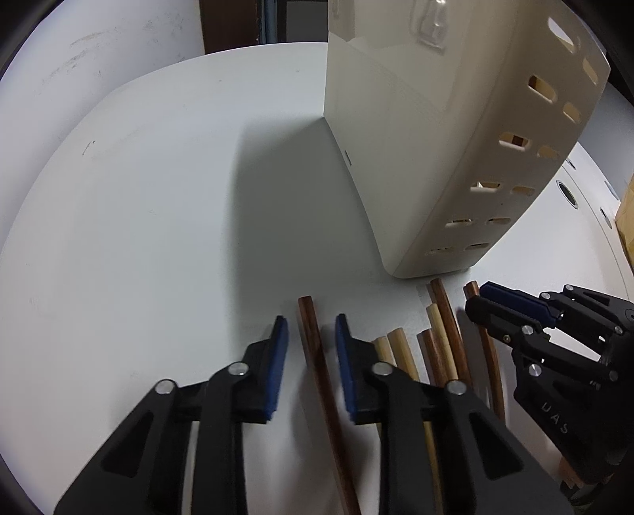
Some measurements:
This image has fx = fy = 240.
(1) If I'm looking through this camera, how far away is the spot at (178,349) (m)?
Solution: 0.109
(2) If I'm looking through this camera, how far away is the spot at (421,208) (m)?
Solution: 0.091
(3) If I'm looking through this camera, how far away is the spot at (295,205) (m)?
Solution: 0.159
